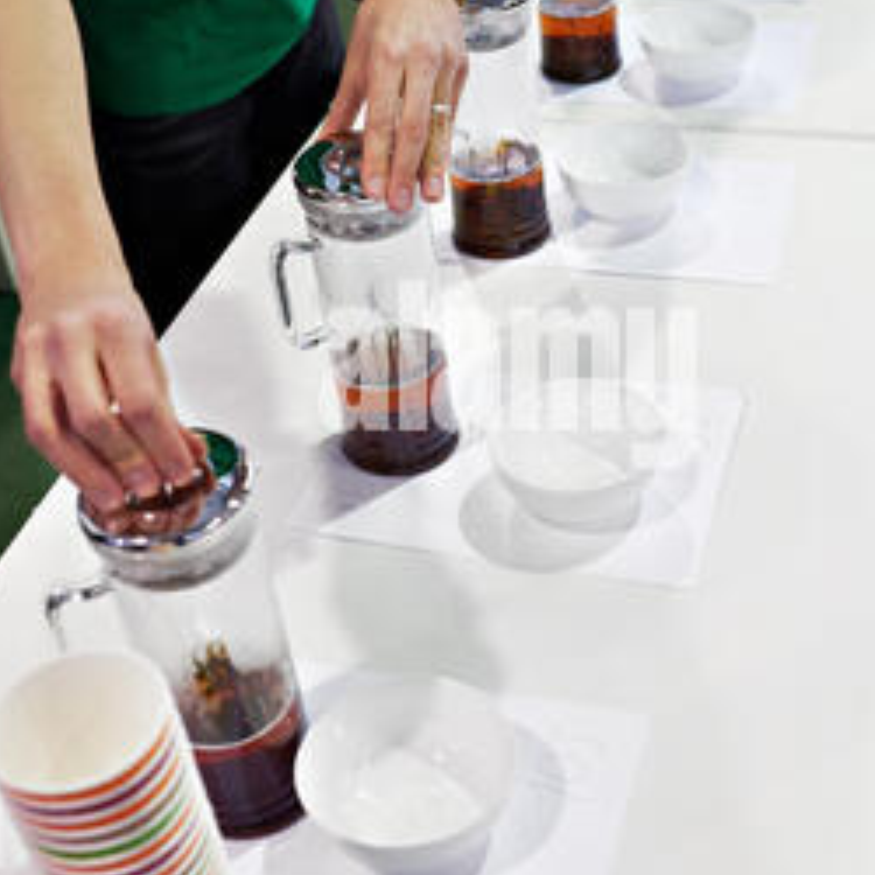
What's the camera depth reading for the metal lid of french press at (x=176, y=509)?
1076 mm
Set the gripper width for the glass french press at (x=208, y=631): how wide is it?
107 mm
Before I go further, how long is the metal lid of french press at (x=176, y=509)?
79 mm
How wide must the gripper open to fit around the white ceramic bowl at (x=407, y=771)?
108 mm
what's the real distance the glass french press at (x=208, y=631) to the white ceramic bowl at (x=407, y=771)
122 mm
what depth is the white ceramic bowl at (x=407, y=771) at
1149 mm
